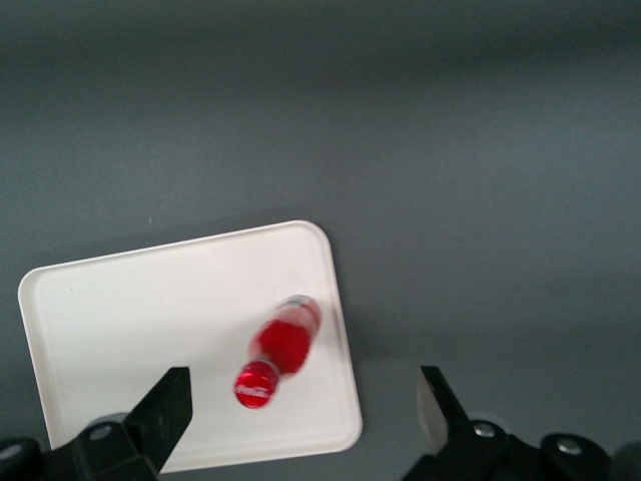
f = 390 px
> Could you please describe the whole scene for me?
A white rectangular tray with rounded corners rests on a plain dark grey surface, and a small bottle with a red cap and red label lies on it. Two black gripper fingers with visible screws reach in from the bottom edge of the photo. The rest of the surface looks empty.
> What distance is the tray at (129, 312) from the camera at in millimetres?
404 mm.
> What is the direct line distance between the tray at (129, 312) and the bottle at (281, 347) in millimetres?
Around 217 mm, point to point.
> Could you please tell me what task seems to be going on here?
Possibly picking or placing a bottle
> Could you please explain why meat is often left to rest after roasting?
Resting helps the meat hold on to its juices, so less liquid runs out when it is carved.
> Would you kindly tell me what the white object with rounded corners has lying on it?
A small bottle with a red cap is lying on it.
